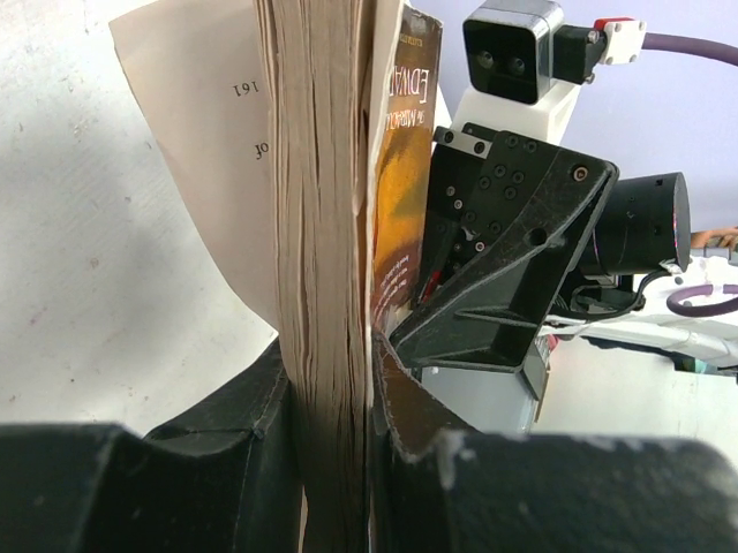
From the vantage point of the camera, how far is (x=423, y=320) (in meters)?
0.190

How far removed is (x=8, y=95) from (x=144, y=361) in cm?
16.1

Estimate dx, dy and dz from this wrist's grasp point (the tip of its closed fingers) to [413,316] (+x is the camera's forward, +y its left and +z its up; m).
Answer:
(0.044, -0.026, 0.003)

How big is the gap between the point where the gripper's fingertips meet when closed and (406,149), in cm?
6.2

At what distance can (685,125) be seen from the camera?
1.986 ft

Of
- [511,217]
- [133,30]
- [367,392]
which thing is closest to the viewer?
[367,392]

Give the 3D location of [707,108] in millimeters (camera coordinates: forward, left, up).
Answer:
(582, -390, 193)

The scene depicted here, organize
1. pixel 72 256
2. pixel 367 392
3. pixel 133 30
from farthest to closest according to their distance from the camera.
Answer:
1. pixel 72 256
2. pixel 133 30
3. pixel 367 392

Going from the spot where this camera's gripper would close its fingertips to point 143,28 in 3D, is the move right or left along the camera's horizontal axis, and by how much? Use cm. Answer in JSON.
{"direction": "left", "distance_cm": 4.7}

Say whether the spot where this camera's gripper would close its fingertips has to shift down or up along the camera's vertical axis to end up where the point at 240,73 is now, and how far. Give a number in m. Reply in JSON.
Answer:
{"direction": "up", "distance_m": 0.074}

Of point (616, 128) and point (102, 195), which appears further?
point (616, 128)

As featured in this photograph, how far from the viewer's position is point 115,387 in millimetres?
289

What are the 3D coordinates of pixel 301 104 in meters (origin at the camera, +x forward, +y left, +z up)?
(0.088, 0.012, 0.030)

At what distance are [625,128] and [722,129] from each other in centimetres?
10.3

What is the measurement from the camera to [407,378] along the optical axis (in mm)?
101

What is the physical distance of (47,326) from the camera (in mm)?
258

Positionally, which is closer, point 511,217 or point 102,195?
point 511,217

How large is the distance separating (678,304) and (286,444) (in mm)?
373

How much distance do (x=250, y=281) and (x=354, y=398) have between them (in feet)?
0.221

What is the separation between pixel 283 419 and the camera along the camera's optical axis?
7.9 cm

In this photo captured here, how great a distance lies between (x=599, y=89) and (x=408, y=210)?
561mm

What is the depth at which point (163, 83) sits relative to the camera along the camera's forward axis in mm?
127

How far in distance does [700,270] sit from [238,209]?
1.198 ft

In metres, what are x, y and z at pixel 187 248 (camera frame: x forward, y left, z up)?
(0.330, 0.121, 0.019)

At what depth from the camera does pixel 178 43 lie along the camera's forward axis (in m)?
0.126

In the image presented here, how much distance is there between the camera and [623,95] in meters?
0.610

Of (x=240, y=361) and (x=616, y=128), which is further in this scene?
(x=616, y=128)
